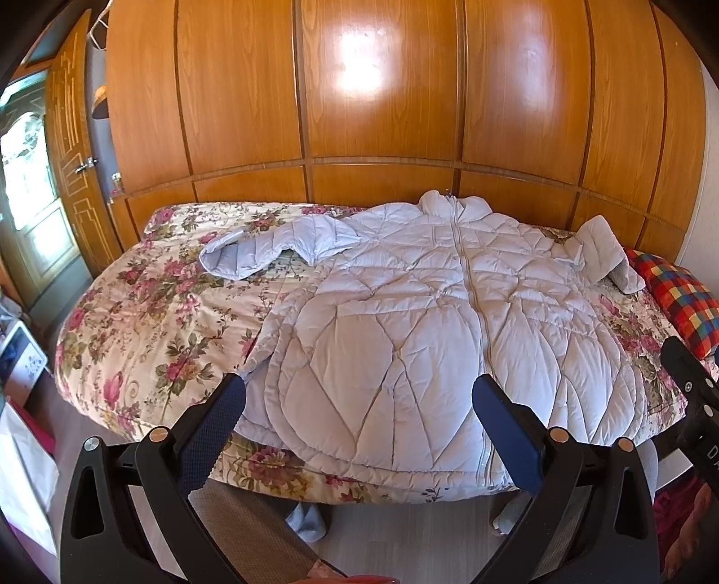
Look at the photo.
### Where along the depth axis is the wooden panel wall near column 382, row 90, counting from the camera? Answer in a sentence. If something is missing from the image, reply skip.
The camera is separated from the wooden panel wall near column 382, row 90 by 52.4 cm.

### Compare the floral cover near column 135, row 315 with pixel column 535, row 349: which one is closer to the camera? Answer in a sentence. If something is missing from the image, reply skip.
Of the floral cover near column 135, row 315 and pixel column 535, row 349, the camera is closer to pixel column 535, row 349.

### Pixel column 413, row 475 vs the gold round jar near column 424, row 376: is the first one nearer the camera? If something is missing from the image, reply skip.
skip

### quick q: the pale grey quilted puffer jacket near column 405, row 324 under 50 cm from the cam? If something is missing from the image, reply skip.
Yes

